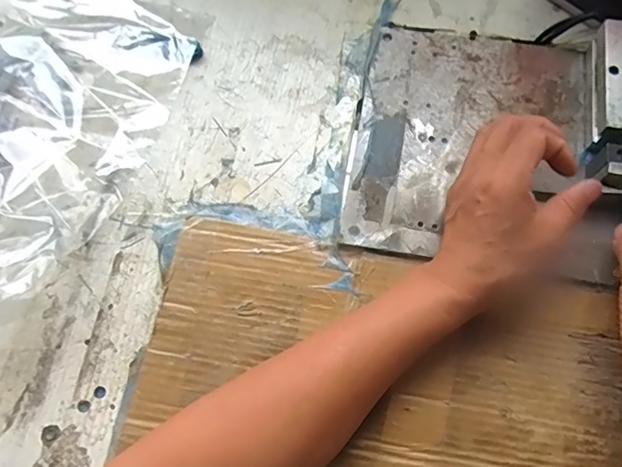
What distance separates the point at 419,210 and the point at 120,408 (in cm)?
28.1

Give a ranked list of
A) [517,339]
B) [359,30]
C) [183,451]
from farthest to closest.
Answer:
1. [359,30]
2. [517,339]
3. [183,451]

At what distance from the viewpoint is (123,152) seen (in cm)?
44.4

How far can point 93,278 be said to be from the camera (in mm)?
414

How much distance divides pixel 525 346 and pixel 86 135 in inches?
16.27

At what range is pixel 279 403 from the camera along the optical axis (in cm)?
30.1

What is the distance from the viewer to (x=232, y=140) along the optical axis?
0.447 meters

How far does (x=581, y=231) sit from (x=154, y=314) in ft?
1.165

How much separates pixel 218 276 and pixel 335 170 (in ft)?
0.448

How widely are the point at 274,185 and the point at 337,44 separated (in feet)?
0.534

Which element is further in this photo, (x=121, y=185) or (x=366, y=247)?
(x=121, y=185)

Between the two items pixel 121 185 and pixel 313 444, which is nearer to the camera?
pixel 313 444

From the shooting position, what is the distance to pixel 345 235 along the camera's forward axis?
39.4cm

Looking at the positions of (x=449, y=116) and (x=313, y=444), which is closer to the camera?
(x=313, y=444)

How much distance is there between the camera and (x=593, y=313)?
35.8 cm

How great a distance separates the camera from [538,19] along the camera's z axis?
467mm

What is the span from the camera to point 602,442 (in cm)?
33.1

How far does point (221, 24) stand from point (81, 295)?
295 mm

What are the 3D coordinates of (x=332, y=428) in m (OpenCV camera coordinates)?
(0.014, 0.125, 0.305)

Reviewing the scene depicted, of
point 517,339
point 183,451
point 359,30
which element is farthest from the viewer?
point 359,30

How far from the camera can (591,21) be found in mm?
429

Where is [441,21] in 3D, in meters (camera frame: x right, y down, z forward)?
(0.133, -0.216, 0.475)

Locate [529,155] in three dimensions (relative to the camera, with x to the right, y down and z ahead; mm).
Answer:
(146, -52, 309)
